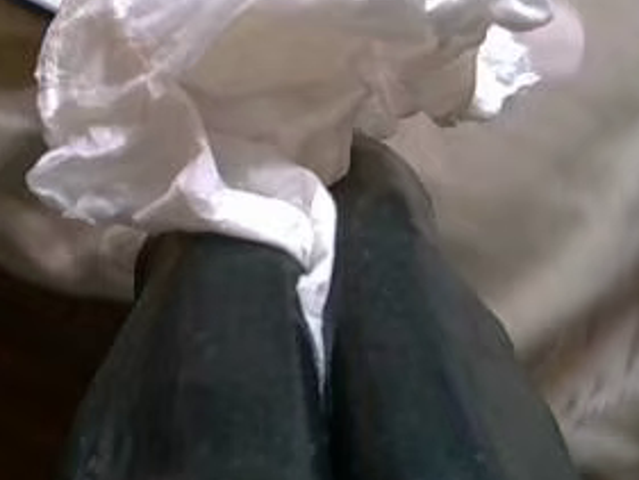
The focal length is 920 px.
farther from lens, the point at (424, 330) or the point at (21, 30):
The point at (21, 30)
the point at (603, 406) camera range:
0.244 m
deeper of the point at (631, 137) and the point at (396, 162):
The point at (631, 137)
the point at (296, 326) camera distance:
0.065 m
